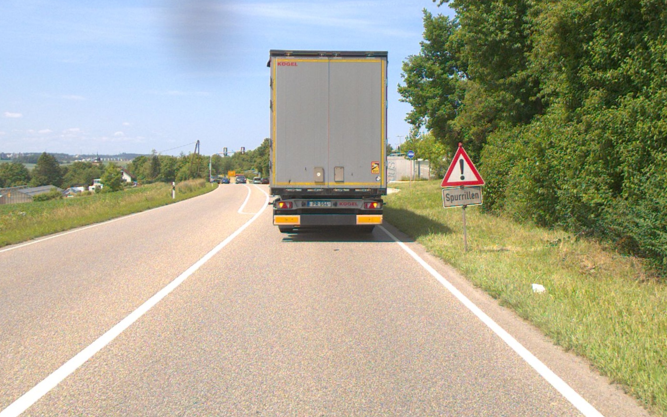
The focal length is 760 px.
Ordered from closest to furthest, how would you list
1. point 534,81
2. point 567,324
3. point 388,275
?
point 567,324 → point 388,275 → point 534,81

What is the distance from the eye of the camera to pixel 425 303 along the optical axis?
28.8 ft

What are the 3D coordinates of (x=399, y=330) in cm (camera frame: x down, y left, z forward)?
(111, -64, 731)

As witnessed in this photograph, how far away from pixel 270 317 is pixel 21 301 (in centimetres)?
342

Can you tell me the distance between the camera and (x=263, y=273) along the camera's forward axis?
1127 cm

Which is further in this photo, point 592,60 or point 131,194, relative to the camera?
point 131,194

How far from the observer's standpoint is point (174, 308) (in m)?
8.40

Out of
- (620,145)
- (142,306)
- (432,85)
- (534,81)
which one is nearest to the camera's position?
(142,306)

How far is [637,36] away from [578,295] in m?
6.13

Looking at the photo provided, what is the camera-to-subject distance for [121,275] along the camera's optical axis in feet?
37.3

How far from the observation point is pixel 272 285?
10114mm

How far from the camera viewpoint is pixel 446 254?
1334cm

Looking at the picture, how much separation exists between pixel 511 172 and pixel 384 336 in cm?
1627

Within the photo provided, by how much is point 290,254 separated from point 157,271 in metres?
2.85

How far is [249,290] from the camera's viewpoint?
31.9ft

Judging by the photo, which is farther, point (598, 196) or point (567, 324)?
point (598, 196)

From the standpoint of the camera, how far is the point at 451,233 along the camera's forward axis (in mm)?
16768

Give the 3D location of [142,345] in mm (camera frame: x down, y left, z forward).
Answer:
(1128, 1650, 6630)

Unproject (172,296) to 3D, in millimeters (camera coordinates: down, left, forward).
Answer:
(1003, 1922, 9155)

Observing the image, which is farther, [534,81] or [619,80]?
[534,81]

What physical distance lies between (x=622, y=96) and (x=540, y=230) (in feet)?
14.7

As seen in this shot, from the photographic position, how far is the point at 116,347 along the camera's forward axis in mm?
6658

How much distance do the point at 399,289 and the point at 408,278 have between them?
102 centimetres
